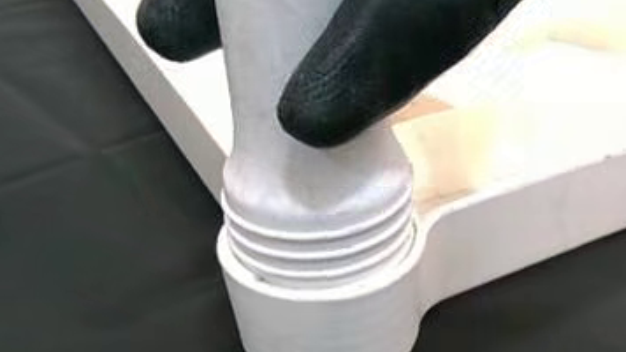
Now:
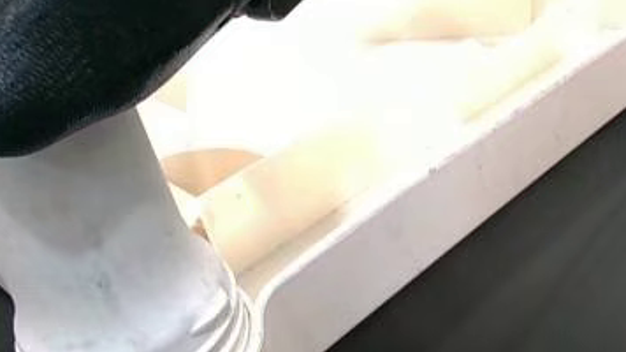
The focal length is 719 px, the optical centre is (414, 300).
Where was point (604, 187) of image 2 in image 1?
out of view
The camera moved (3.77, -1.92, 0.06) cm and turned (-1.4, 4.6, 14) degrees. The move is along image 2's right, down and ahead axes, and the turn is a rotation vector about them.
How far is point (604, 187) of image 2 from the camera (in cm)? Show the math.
Same point in image 1: out of view, so can't triangulate
Estimated depth ≈ 30.2 cm
